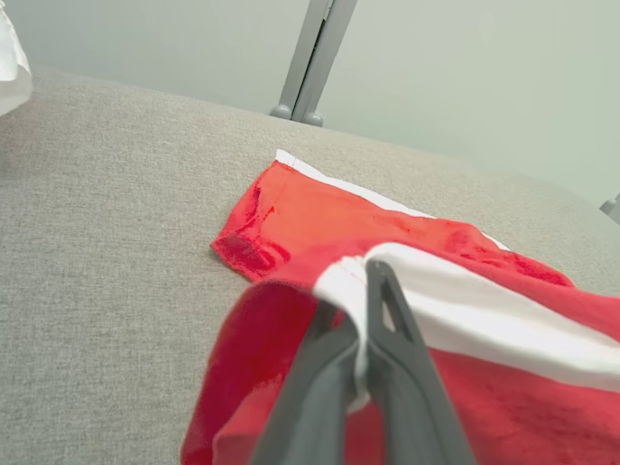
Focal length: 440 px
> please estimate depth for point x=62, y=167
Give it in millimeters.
294 millimeters
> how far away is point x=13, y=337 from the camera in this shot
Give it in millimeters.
201 millimeters
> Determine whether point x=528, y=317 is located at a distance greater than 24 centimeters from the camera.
no
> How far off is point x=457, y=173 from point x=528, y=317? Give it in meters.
0.424 meters
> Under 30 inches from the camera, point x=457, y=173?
yes
